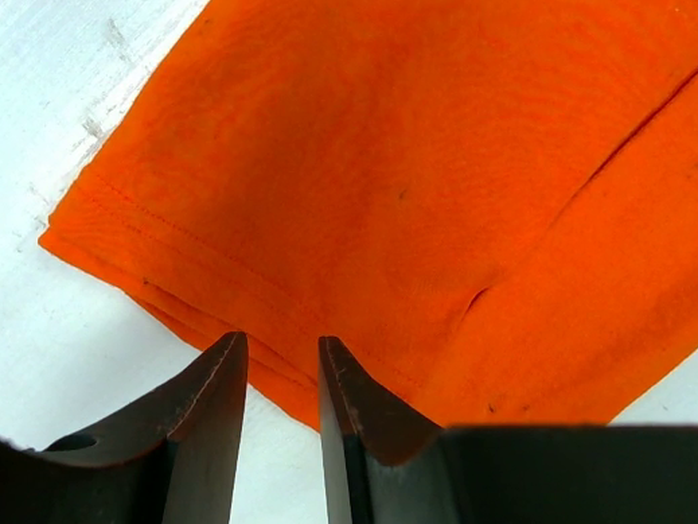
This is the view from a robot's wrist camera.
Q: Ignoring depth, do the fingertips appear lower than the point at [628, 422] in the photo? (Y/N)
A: N.
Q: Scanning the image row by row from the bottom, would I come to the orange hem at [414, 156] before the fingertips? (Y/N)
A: N.
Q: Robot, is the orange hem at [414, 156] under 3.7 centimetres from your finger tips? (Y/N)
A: N.
